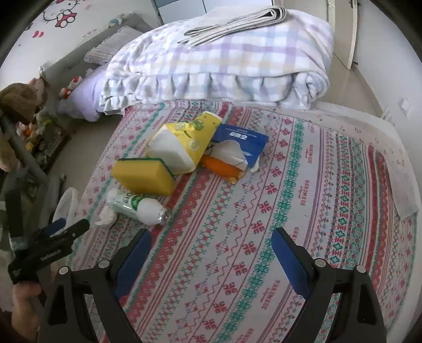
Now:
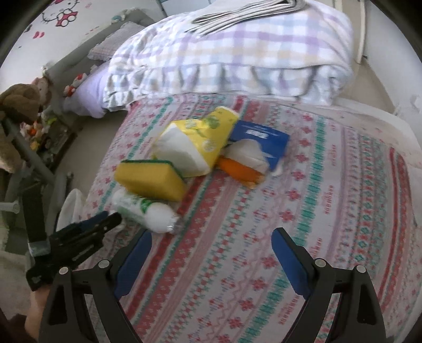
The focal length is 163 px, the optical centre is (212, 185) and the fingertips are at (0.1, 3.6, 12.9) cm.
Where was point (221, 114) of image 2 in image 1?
[206, 118]
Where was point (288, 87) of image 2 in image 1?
[268, 94]
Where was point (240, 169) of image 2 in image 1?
[223, 166]
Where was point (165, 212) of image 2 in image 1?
[155, 206]
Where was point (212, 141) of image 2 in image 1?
[197, 141]
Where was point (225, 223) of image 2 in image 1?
[209, 214]
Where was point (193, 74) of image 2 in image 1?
[184, 82]
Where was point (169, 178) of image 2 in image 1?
[160, 174]
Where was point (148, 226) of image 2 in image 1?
[140, 220]
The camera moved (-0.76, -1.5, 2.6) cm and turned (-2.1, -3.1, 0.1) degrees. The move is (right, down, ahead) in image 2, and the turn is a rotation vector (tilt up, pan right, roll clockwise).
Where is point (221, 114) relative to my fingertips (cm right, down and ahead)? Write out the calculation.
Match in image 1: (206, 118)
Lens distortion: small
Corrected for the turn = (206, 118) rotated by (2.1, 3.1, -0.1) degrees = (215, 111)
Parallax in x = 215 − 221 = -6 px, too small to triangulate
Depth ≈ 16.8 cm
Right of the camera ≈ 1.0 cm
Down from the camera ≈ -7.8 cm
Offset = (right, down, depth) − fingertips = (1.0, -7.8, 16.8) − (0.1, 3.6, 12.9) = (0.9, -11.4, 3.9) cm
Would closing now pinch that exact spot? no
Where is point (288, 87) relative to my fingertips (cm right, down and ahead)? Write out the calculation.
Match in image 1: (268, 94)
Lens distortion: too large to triangulate
Depth ≈ 19.7 cm
Right of the camera ≈ 11.6 cm
Down from the camera ≈ -15.0 cm
Offset = (right, down, depth) − fingertips = (11.6, -15.0, 19.7) − (0.1, 3.6, 12.9) = (11.5, -18.6, 6.8) cm
Would closing now pinch that exact spot? no
